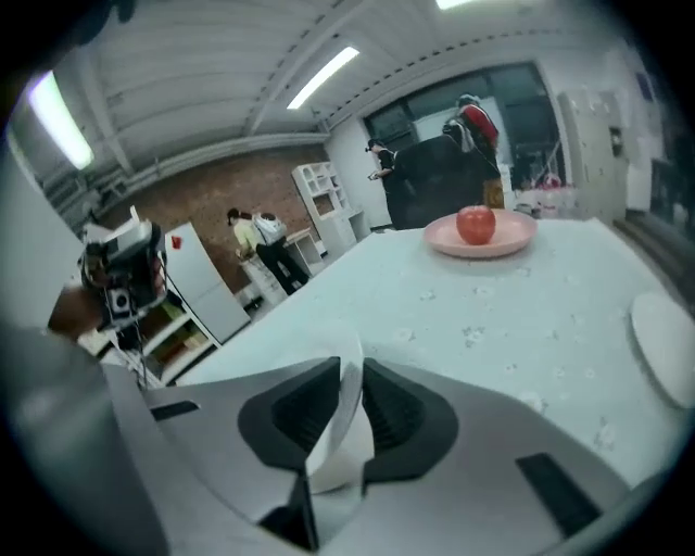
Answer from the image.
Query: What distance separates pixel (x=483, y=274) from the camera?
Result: 0.22 m
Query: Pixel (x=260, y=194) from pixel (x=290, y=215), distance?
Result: 0.68 m
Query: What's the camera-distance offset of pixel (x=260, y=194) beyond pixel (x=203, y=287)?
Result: 0.98 m
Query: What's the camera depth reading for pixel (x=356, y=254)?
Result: 0.49 m
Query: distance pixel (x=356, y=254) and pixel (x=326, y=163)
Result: 3.69 m
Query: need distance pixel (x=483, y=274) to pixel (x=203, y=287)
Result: 2.31 m
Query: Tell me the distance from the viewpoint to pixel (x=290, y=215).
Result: 2.95 m
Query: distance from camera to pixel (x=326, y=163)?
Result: 3.16 m
